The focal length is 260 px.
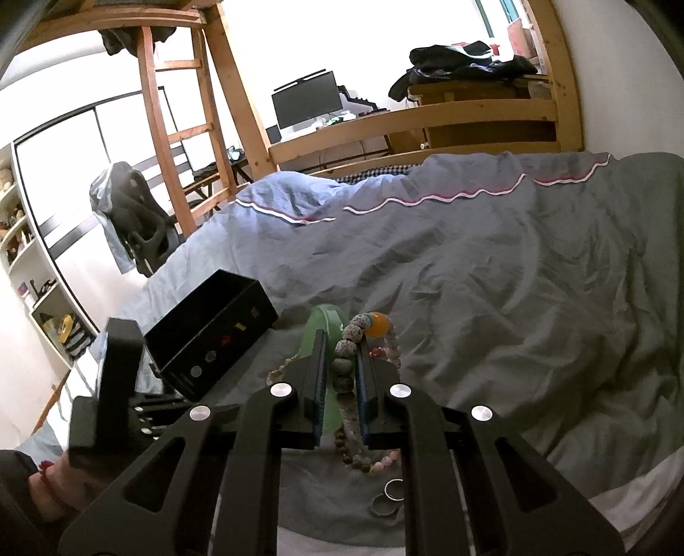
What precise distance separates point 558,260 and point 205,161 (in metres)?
2.87

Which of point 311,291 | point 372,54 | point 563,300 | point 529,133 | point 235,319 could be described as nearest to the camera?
point 563,300

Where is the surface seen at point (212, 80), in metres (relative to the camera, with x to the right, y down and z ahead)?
(-0.511, -0.776, 0.736)

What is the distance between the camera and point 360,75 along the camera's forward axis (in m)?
1.55

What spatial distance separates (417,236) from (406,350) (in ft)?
0.64

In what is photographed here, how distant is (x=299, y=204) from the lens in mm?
605

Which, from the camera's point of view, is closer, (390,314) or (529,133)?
(390,314)

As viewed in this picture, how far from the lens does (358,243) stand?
421 mm

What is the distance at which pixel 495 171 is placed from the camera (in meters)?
0.45

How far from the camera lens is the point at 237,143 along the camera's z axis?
2085 millimetres

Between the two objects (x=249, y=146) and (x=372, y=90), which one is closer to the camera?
(x=249, y=146)

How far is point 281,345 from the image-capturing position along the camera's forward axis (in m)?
0.30

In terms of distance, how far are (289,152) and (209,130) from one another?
1.060 ft

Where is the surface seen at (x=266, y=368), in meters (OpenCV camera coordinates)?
(-0.087, 0.106, 0.282)

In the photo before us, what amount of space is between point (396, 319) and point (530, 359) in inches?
5.54

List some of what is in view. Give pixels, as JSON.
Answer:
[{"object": "beaded bracelet", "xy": [348, 347]}]

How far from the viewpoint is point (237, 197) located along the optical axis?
2.072ft

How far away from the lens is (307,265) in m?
0.41
